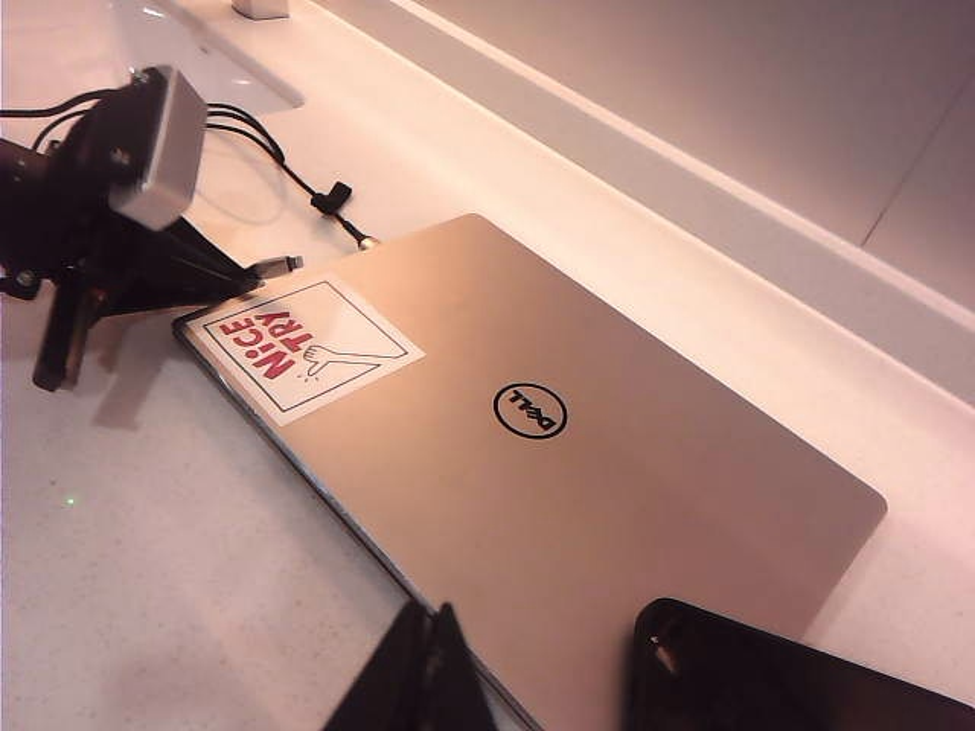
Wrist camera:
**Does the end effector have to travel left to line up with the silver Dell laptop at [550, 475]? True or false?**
false

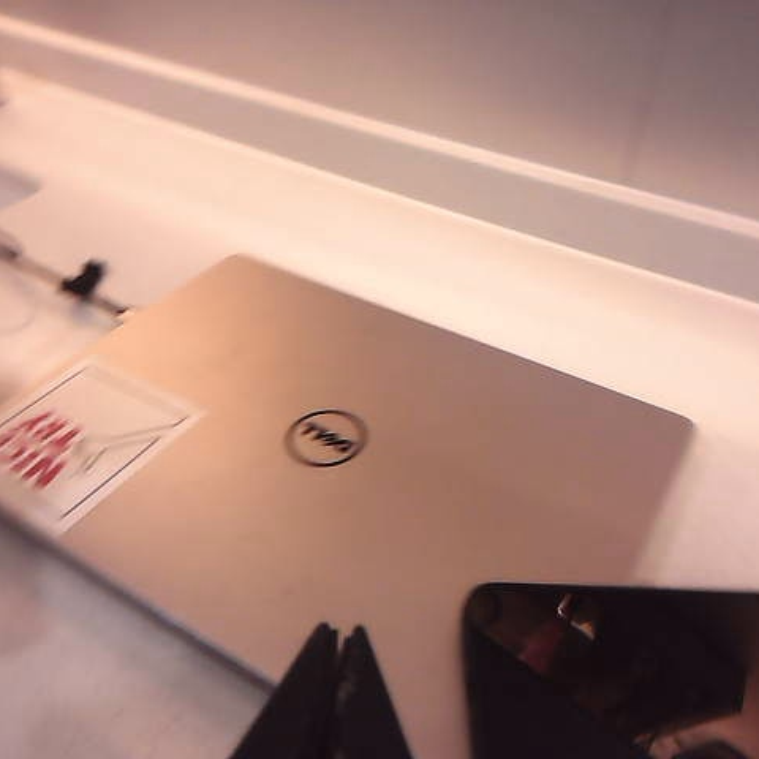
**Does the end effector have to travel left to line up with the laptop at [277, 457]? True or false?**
true

